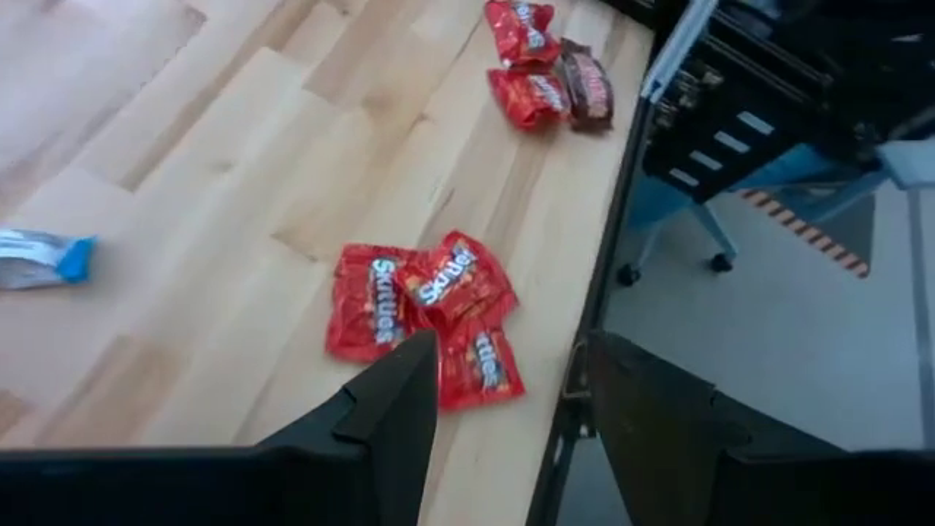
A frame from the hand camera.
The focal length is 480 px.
**Question:** Viewed from the camera, which direction does the red candy wrapper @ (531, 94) move if it trades places with the red candy packet @ (374, 320): right or left?
**Answer:** left

**Question:** Were this image turned on its side counterclockwise, would the red candy wrapper be shown below or above the red candy packet @ (374, 320)?
**Answer:** above

**Question:** If the robot collected items in top-down order as shown in the photo, which of the red candy packet @ (374, 320) or the red candy wrapper would be collected earlier?
**Answer:** the red candy wrapper

**Question:** After applying np.flipud to the image, which would appear lower, the red candy wrapper or the red candy packet @ (374, 320)?
**Answer:** the red candy wrapper

